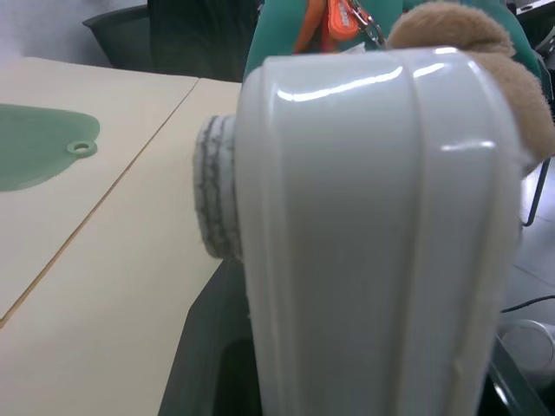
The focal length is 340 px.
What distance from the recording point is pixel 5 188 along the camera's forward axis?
1.169 ft

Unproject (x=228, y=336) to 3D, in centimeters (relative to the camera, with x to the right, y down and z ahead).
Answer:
(-0.9, 2.3, 6.1)

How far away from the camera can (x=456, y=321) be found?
5.6cm

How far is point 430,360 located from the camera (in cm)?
5.8

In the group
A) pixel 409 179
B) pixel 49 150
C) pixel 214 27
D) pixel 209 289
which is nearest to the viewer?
pixel 409 179

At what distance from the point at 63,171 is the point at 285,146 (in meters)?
0.422

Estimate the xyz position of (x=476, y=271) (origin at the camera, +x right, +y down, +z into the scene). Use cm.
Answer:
(3.1, 1.0, 5.3)

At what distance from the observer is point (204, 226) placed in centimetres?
6.0

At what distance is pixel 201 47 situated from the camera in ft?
2.786

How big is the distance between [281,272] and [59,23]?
0.993m

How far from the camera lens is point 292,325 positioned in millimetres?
55

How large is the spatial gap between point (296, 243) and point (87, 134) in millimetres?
489

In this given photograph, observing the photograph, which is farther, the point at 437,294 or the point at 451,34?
the point at 451,34

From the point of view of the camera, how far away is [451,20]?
0.315ft

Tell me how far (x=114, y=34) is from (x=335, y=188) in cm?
96.4

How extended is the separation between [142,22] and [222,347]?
988mm

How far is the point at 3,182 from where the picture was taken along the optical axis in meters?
0.362

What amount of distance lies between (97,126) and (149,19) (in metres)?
0.528

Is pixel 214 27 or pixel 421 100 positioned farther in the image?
pixel 214 27

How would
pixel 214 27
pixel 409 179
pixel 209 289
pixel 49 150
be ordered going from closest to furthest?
pixel 409 179 < pixel 209 289 < pixel 49 150 < pixel 214 27

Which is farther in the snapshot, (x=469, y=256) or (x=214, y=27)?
(x=214, y=27)

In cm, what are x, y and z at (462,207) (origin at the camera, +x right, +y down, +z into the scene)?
(2.8, 0.0, 5.1)

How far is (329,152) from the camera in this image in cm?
5.2
